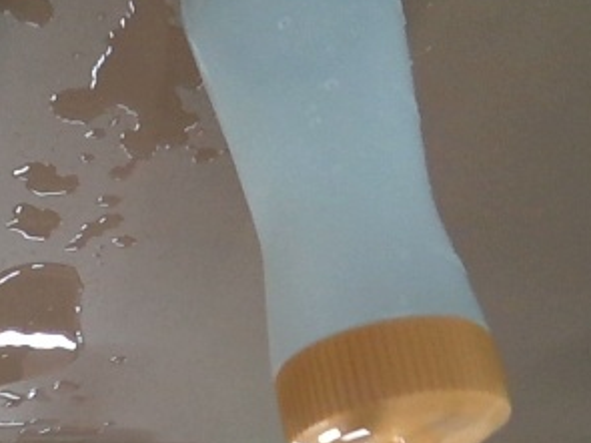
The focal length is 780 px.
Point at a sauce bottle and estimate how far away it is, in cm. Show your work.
Location: (339, 207)
Opposite edges: (265, 283), (450, 238)
Span in the image = sqrt((450 - 265)**2 + (283 - 238)**2) = 190 px
Physical span ~ 4.7 cm
Distance from the camera = focal length * physical span / span in the image = 780 * 4.7 / 190 = 19.3 cm
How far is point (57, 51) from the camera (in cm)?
26.8
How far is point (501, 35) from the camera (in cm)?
28.6
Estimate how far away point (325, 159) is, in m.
0.191
